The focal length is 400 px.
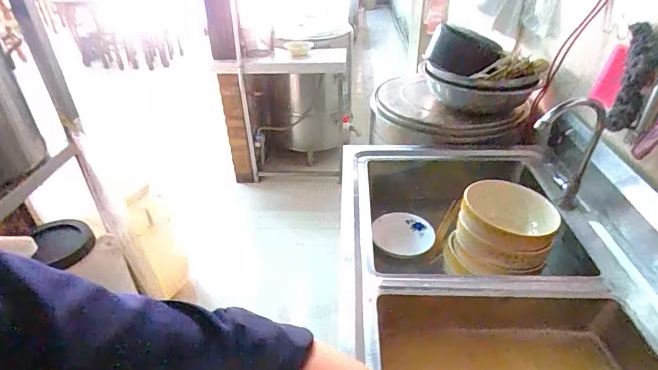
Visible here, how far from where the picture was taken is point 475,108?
135.8cm

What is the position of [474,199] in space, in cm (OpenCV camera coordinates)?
(34.1, 3.3, 94.7)

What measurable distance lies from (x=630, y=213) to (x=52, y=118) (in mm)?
1460

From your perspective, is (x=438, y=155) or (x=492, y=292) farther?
(x=438, y=155)

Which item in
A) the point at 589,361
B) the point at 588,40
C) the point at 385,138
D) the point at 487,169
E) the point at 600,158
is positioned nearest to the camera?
the point at 589,361

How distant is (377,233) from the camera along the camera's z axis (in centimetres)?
113.8

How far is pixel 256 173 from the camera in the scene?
2.397 metres

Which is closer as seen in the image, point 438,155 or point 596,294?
point 596,294

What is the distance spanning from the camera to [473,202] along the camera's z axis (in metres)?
0.947

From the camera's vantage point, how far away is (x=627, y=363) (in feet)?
2.388

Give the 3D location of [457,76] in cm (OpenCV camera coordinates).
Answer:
(40.1, -34.0, 126.3)

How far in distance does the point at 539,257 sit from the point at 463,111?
0.652m

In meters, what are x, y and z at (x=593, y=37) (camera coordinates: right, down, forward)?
(0.693, -0.385, 1.058)

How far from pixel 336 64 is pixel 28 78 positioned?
1766mm

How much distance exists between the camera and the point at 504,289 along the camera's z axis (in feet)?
2.548

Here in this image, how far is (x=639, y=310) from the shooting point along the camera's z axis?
0.734m

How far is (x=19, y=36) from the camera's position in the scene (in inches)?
38.08

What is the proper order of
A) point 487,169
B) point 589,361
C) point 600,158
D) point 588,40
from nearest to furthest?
point 589,361
point 600,158
point 588,40
point 487,169

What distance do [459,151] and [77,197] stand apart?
1170 millimetres

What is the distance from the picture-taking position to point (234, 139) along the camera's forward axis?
8.158 ft

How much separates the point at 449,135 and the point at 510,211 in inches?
16.44

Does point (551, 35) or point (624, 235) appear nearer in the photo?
point (624, 235)

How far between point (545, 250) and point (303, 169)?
1894 millimetres
